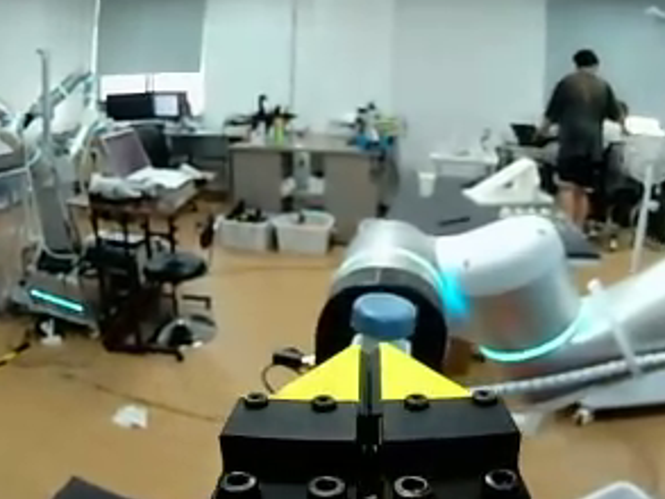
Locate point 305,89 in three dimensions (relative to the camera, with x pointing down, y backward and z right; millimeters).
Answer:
(-1620, -4723, -289)

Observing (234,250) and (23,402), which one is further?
(234,250)

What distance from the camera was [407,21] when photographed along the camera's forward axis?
14.549 feet

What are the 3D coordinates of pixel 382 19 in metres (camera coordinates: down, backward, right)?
(-2.260, -4.352, 0.480)

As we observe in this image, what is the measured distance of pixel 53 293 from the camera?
2162 mm

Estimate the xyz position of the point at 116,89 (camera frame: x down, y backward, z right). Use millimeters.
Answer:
(-1849, -5243, -2673)

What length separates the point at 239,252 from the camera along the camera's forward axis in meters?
3.467

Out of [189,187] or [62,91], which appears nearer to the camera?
[189,187]

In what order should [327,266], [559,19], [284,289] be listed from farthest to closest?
1. [559,19]
2. [327,266]
3. [284,289]

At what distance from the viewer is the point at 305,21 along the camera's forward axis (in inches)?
181.98

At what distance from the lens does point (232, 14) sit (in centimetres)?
473.1

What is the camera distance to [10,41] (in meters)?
3.924

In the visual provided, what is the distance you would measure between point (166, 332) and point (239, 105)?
334.4 centimetres

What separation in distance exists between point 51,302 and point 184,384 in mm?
872

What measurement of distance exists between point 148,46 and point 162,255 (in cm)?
378.3

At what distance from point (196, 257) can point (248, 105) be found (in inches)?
119.19

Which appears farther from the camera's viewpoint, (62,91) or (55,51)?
(55,51)

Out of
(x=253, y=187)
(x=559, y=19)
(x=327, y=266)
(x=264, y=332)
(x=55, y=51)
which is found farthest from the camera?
(x=55, y=51)

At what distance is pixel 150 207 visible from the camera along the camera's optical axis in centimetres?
188.0

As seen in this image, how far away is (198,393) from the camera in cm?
189.4

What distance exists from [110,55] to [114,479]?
17.473 feet

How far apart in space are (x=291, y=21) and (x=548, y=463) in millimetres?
4632

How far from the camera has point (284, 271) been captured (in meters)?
3.187
